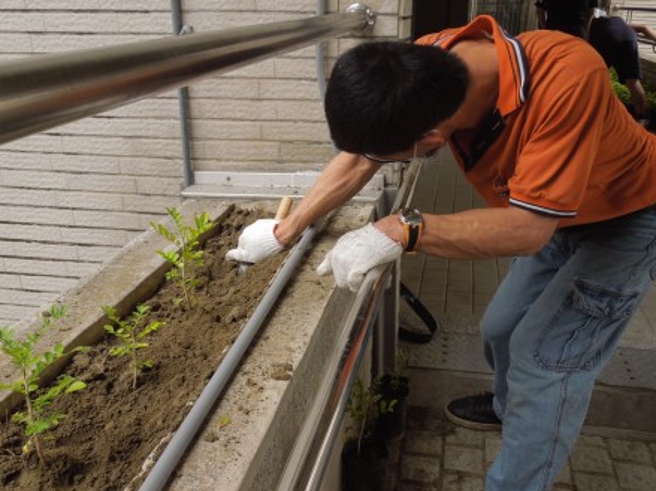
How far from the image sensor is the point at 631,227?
2.09 meters

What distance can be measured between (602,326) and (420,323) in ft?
6.21

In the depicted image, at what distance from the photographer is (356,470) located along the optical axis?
8.47 feet

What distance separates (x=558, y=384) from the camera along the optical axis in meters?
2.22

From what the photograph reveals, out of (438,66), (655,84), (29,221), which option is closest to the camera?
(438,66)

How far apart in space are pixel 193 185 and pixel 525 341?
1.73m

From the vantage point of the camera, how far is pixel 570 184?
161cm

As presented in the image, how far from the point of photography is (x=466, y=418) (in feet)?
10.4

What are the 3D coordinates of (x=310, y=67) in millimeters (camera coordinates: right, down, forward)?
(-77, -779, 2938)

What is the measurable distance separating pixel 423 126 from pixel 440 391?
7.12 feet

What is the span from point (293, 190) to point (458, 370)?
1.36 meters

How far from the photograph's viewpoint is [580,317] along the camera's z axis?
214 centimetres

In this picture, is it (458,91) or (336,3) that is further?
(336,3)

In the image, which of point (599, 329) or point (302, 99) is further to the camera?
point (302, 99)

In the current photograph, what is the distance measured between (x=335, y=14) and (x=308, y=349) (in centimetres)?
144

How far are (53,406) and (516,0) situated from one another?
421 inches

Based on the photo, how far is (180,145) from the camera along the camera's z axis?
3.30 meters

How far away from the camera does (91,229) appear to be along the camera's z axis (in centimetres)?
363

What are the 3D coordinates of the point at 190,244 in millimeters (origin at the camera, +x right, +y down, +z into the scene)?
(-476, -5, 2322)

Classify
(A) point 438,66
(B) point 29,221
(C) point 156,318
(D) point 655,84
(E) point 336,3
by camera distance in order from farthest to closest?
(D) point 655,84 > (B) point 29,221 > (E) point 336,3 > (C) point 156,318 > (A) point 438,66

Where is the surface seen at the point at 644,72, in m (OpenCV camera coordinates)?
(5.69, -3.11, 11.81)

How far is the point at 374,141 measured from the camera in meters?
1.53

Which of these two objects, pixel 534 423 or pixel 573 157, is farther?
pixel 534 423
